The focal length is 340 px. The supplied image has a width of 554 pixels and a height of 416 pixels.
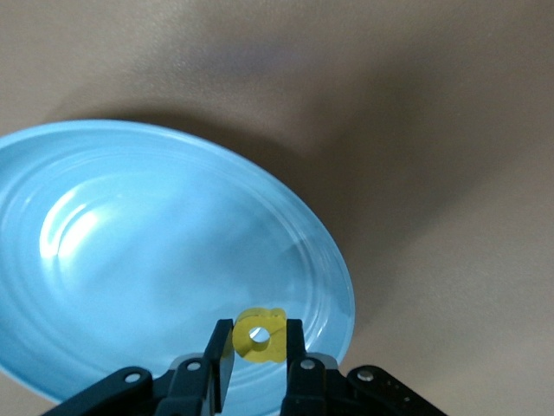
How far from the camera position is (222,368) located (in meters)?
0.132

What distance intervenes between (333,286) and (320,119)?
77 millimetres

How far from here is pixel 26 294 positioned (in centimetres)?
17.8

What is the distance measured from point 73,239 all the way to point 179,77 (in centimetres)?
9.7

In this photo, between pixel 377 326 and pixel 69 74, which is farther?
pixel 377 326

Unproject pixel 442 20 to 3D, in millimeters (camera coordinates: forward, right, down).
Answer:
(124, 61, -71)

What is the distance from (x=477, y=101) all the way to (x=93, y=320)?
22.3 centimetres

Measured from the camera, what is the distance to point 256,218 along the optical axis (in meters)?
0.154

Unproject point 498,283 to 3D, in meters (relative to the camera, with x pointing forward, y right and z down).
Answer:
(0.182, 0.120, 0.039)

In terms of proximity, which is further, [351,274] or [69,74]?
[351,274]

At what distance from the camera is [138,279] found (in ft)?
0.579

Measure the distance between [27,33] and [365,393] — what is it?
175 mm

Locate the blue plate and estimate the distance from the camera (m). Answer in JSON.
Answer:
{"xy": [129, 252], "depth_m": 0.168}

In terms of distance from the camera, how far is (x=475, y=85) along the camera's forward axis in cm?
13.4

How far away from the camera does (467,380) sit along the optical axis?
0.722ft

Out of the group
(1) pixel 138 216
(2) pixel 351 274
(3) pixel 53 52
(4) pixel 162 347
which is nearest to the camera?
(3) pixel 53 52

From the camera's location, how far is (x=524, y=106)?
0.138 meters

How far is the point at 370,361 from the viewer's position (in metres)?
0.213
